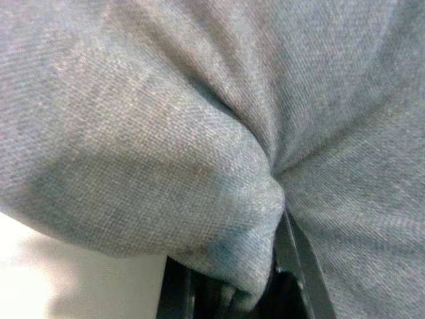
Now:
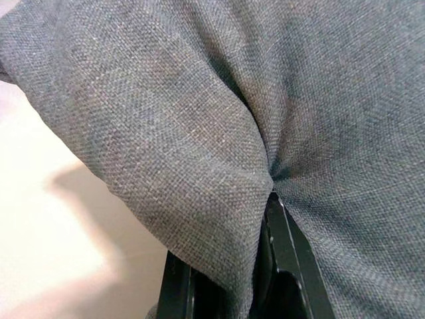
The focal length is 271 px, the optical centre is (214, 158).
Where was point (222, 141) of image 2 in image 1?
moved
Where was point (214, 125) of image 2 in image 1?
moved
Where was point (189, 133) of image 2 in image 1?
moved
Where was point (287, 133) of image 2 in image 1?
moved
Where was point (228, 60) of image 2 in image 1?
moved
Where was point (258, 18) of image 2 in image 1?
moved
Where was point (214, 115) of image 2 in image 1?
moved
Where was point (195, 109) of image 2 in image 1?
moved
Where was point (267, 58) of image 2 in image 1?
moved
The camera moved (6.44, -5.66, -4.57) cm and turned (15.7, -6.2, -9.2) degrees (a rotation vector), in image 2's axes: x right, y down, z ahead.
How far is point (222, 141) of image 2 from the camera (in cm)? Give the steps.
Same point in image 1: it moved, so can't triangulate
Estimated depth: about 6.9 cm
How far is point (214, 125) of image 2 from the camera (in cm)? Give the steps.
Same point in image 1: it moved, so can't triangulate
Estimated depth: about 7.0 cm
